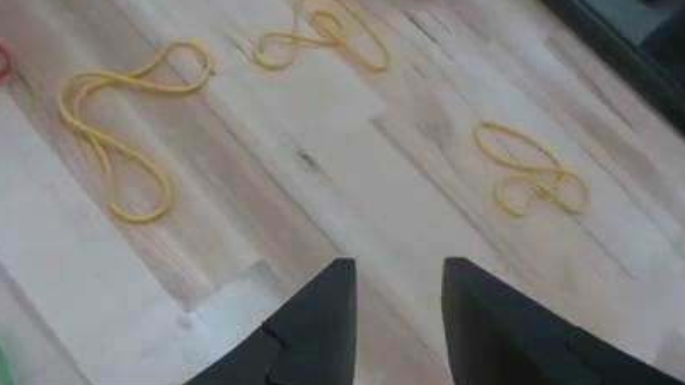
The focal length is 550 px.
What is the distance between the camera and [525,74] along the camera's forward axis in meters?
0.417

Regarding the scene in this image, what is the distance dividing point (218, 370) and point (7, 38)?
0.276 meters

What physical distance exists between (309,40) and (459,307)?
0.282 m

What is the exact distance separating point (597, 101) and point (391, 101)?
7.54 inches

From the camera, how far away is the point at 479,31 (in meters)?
0.424

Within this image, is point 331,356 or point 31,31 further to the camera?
point 31,31

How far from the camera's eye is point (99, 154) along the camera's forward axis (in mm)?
260

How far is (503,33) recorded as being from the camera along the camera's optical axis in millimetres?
434

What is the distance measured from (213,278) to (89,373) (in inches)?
2.46

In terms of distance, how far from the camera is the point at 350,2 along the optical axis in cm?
38.5

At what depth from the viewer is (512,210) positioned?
33.9 centimetres

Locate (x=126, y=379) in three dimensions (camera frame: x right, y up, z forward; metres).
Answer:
(-0.084, -0.073, 0.218)

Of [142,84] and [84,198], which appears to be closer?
[84,198]

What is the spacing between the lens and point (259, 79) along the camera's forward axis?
320mm

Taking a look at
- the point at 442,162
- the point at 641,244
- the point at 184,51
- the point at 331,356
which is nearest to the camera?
the point at 331,356

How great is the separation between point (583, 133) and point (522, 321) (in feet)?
1.206

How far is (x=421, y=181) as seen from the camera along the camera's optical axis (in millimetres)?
326

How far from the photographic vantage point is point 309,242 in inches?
10.95

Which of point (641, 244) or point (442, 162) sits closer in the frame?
point (442, 162)

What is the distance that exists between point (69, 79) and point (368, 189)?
0.163 meters

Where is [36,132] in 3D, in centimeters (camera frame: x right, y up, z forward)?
(-14.1, 2.8, 25.5)

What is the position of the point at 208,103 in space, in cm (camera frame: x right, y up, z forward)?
(-7.2, 4.8, 29.8)

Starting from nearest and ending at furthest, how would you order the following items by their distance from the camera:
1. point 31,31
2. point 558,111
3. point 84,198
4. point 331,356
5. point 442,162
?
point 331,356 → point 84,198 → point 31,31 → point 442,162 → point 558,111
